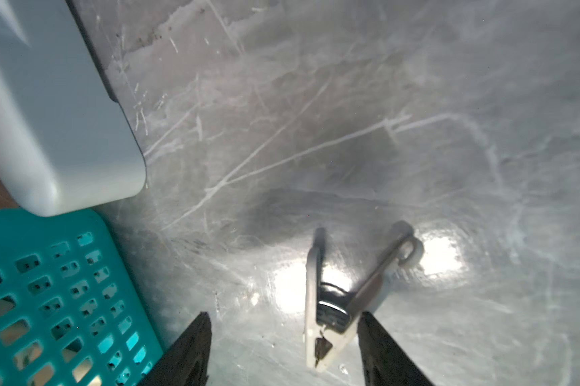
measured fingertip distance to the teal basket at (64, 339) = 4 in
